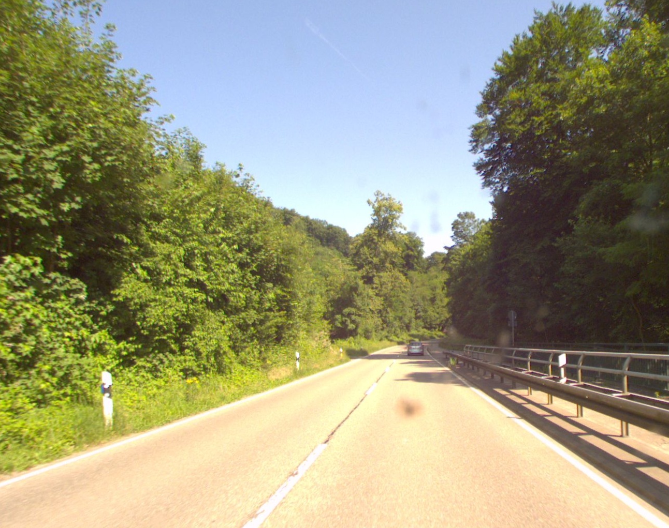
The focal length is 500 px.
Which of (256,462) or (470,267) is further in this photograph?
(470,267)

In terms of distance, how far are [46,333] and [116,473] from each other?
538 cm

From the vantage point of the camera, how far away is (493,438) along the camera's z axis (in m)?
7.33

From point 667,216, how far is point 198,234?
17.4 metres

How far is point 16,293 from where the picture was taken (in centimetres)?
1007

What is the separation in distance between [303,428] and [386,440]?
6.73ft

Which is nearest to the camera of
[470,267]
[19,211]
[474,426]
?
[474,426]

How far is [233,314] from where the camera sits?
21055 millimetres

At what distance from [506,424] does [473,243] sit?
6455 cm

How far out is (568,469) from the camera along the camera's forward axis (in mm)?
5277

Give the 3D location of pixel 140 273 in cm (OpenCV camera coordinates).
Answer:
(-459, 31, 1297)

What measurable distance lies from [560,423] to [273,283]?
61.3 ft

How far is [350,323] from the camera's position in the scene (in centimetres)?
6355

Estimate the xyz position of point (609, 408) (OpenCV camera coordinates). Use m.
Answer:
(3.81, 1.94, 6.31)

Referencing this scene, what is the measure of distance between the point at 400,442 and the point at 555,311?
3337 cm

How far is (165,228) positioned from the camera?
15.6 metres

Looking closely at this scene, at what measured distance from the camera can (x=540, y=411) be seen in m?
9.44

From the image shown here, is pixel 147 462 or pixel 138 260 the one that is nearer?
pixel 147 462

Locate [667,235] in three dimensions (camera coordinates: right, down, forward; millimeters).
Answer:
(13587, -1215, 19256)

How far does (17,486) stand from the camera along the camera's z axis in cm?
585

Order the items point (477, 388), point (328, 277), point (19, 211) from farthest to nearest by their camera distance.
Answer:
point (328, 277), point (477, 388), point (19, 211)

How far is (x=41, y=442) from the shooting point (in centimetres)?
805

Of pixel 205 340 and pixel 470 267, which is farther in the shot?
pixel 470 267
